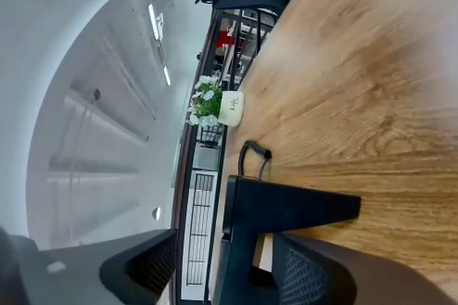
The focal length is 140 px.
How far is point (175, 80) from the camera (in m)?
4.475
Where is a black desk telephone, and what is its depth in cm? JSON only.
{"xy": [293, 208], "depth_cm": 9.2}
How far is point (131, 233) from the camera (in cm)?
392.2
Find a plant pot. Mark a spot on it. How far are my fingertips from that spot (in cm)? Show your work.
Where the fingertips would meet: pixel (215, 230), depth ≈ 10.7 cm
Plant pot: pixel (231, 108), depth ≈ 43.9 cm
Forward = object depth − fingertip depth = 43.9 − 10.7 = 33.2 cm
Right of the fingertips ≈ 2.9 cm
Down from the fingertips ≈ -23.9 cm
Total distance = √(forward² + right² + down²) = √(33.2² + 2.9² + (-23.9)²) = 41.0 cm
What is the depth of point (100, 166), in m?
2.678
